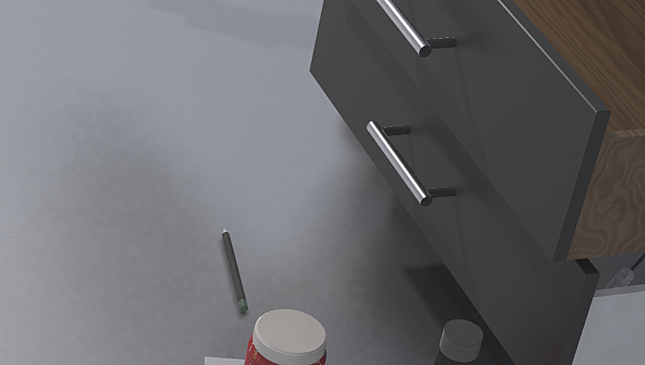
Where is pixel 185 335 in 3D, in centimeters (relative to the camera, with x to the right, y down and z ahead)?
(-12.3, 13.8, 179.8)

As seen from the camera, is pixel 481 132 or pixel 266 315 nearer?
pixel 481 132

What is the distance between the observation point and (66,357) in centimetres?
174.4

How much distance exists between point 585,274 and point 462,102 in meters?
0.175

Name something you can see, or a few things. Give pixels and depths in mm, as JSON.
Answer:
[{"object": "pen", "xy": [234, 271], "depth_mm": 1878}]

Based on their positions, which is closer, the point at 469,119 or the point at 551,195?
the point at 551,195

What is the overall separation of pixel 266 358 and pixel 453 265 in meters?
0.181

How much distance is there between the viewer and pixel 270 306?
185.5cm

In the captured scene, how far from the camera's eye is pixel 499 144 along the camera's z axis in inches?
59.32

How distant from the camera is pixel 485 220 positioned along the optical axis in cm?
160.8

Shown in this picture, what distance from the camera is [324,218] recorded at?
1.988 m

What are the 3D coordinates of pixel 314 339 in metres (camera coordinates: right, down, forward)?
(-0.006, 0.127, 1.616)

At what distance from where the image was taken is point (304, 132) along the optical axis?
211.3 cm

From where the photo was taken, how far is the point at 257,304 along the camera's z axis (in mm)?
1854

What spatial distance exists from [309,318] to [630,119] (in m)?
0.310

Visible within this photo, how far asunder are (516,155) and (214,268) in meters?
0.485

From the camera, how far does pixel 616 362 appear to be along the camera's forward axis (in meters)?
1.549

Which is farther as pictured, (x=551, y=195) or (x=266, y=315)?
(x=266, y=315)
